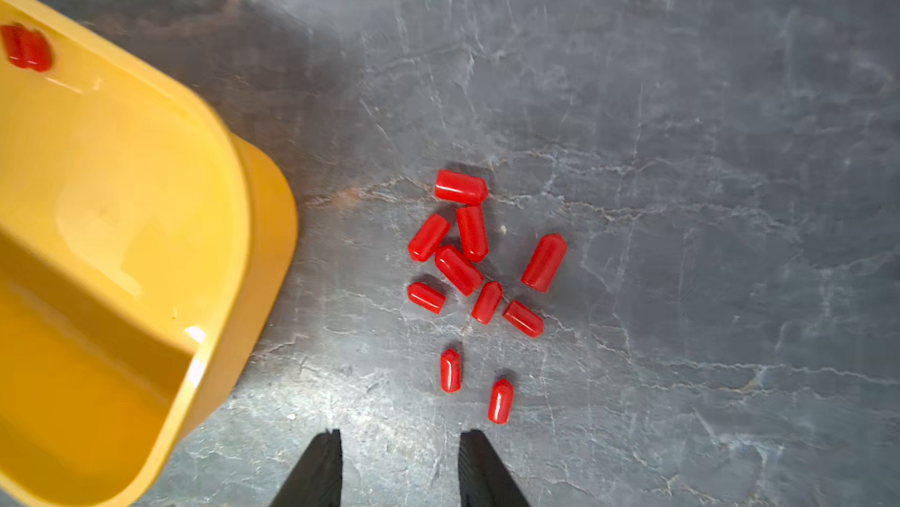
1. Relative to my gripper, is the yellow storage box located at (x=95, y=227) on the left or the right?
left
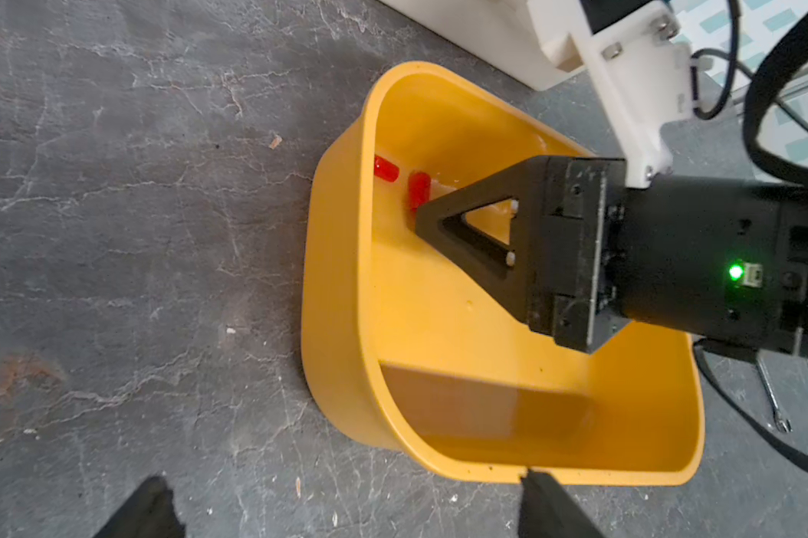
2. Relative to my gripper, is the yellow box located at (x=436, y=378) on the left or the right?
right
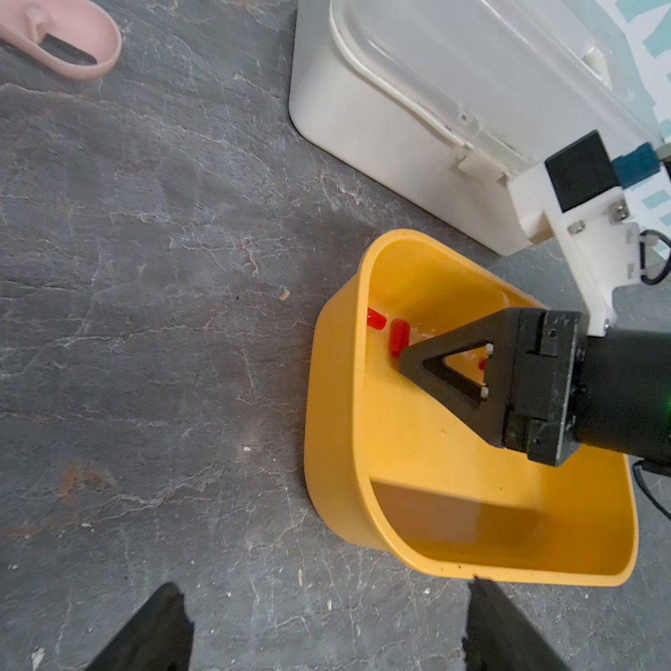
3. Relative to my gripper, is the yellow box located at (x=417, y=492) on the left or the right?
right
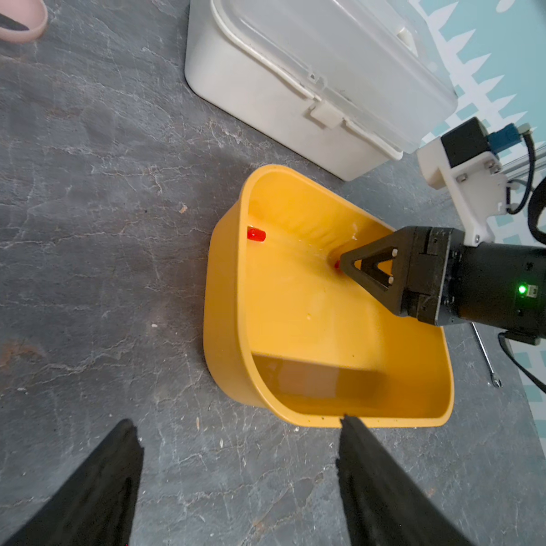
4. Relative to my gripper, is the yellow box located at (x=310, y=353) on the left or the right?
right
